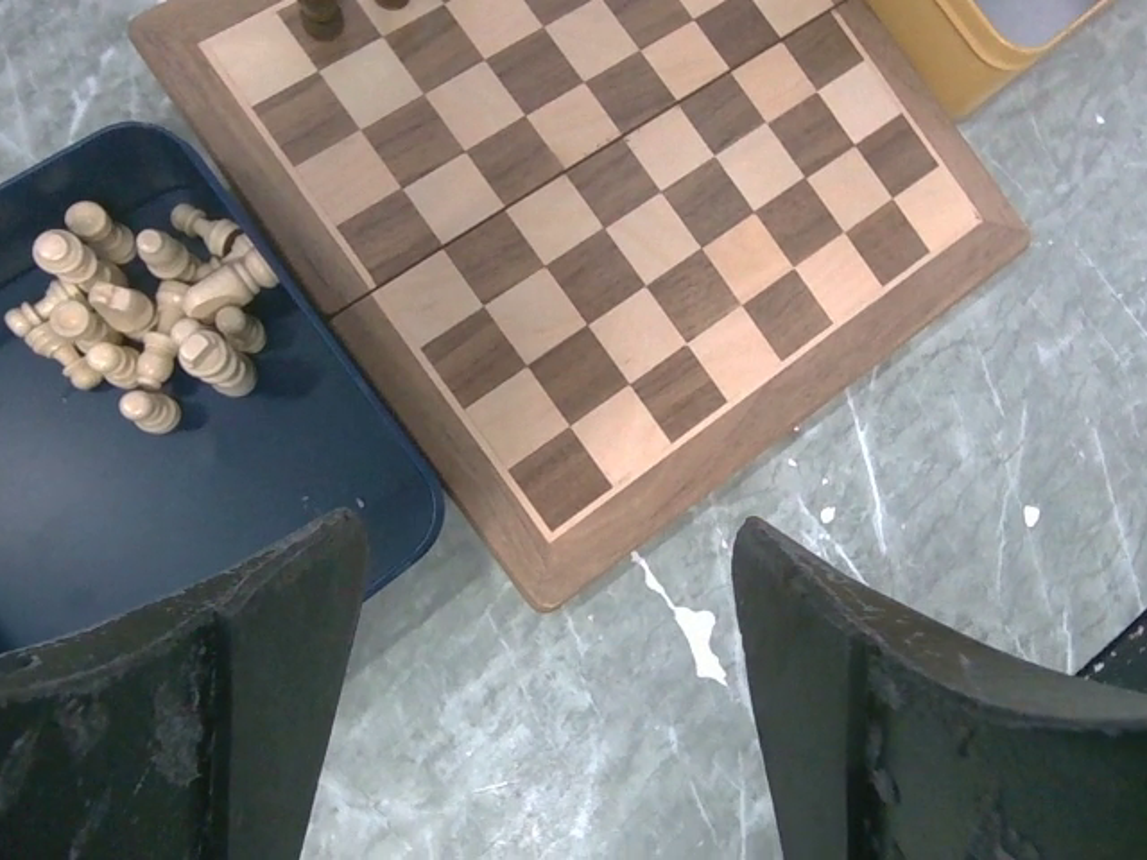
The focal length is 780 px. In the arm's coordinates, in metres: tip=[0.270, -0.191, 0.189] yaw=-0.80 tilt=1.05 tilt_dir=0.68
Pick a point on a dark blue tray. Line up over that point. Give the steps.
Dark blue tray: pixel (18, 518)
Going straight down, the gripper lands at: (494, 542)
Offset right in the image ≈ -0.183 m
Offset up in the image ≈ 0.006 m
Image right, in the arm's axes = (cos(yaw), sin(yaw)) = (cos(-0.80), sin(-0.80)) = (0.697, -0.717)
Image up, in the arm's axes = (-sin(yaw), cos(yaw)) = (0.717, 0.697)
Move = offset right * image right + offset up * image up = -0.183 * (0.697, -0.717) + 0.006 * (0.717, 0.697) = (-0.123, 0.135) m
Target = tip + move = (0.270, -0.191) + (-0.123, 0.135) = (0.147, -0.056) m
Length of the move = sqrt((-0.123)^2 + 0.135^2) = 0.183 m
Lined up already (within 0.02 m)? 0.183 >= 0.02, so no
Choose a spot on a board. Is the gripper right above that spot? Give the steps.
Board: pixel (651, 201)
Going straight down, the gripper lands at: (494, 542)
Offset right in the image ≈ 0.062 m
Offset up in the image ≈ 0.144 m
Image right, in the arm's axes = (cos(yaw), sin(yaw)) = (cos(-0.80), sin(-0.80)) = (0.697, -0.717)
Image up, in the arm's axes = (-sin(yaw), cos(yaw)) = (0.717, 0.697)
Move = offset right * image right + offset up * image up = 0.062 * (0.697, -0.717) + 0.144 * (0.717, 0.697) = (0.146, 0.056) m
Target = tip + move = (0.270, -0.191) + (0.146, 0.056) = (0.416, -0.135) m
Length of the move = sqrt(0.146^2 + 0.056^2) = 0.156 m
Lined up (within 0.02 m)? 0.156 >= 0.02, so no
